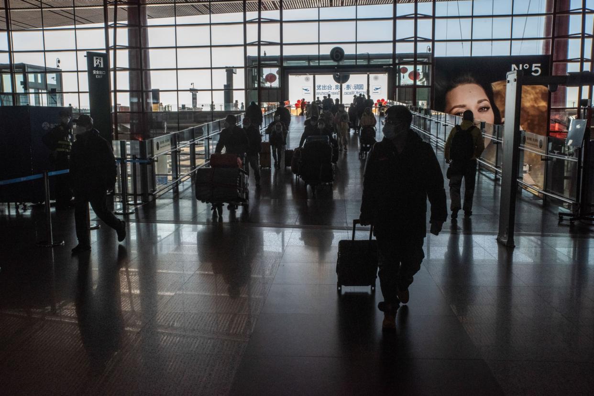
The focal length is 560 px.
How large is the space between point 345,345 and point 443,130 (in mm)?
16007

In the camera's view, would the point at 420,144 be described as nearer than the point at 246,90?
Yes

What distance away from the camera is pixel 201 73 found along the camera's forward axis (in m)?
27.0

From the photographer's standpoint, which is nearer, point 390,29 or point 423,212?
point 423,212

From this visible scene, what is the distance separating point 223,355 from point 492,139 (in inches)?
453

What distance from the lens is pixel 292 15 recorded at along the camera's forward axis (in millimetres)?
26328

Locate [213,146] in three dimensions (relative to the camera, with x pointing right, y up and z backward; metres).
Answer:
(-2.22, 1.36, -14.77)

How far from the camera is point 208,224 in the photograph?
842cm

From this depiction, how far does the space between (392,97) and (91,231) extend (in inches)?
811

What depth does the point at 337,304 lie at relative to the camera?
4762 millimetres

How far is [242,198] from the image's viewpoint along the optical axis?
356 inches

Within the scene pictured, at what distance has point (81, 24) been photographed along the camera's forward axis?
28062 mm

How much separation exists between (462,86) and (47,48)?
2017cm

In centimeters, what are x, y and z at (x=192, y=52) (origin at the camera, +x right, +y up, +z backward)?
(-509, 705, -2691)

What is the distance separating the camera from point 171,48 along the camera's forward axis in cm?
2705

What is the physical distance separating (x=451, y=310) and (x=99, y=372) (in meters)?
2.78

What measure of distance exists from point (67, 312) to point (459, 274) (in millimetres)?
3746

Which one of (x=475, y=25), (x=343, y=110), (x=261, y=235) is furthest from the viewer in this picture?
(x=475, y=25)

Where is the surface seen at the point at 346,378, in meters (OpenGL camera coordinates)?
(0.30, -1.10, -3.40)

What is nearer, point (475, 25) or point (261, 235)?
point (261, 235)

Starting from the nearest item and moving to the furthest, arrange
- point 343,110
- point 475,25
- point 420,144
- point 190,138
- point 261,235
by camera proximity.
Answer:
1. point 420,144
2. point 261,235
3. point 190,138
4. point 343,110
5. point 475,25

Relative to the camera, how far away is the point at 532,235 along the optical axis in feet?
25.2

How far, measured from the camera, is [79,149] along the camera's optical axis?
658cm
